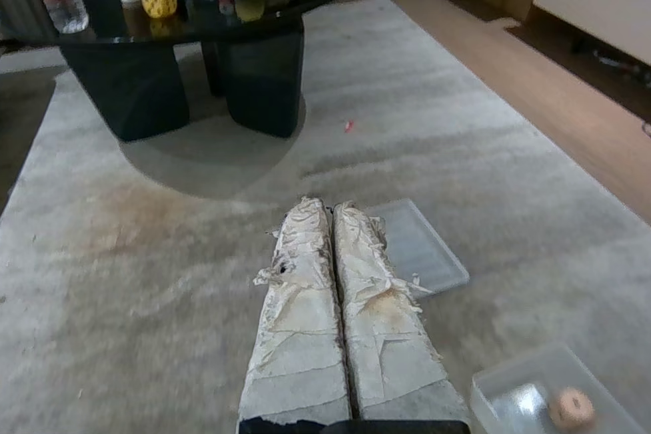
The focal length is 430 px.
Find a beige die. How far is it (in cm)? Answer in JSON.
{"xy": [572, 408], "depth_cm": 64.6}
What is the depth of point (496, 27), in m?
1.756
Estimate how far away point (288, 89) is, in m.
1.153
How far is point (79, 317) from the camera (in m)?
0.894
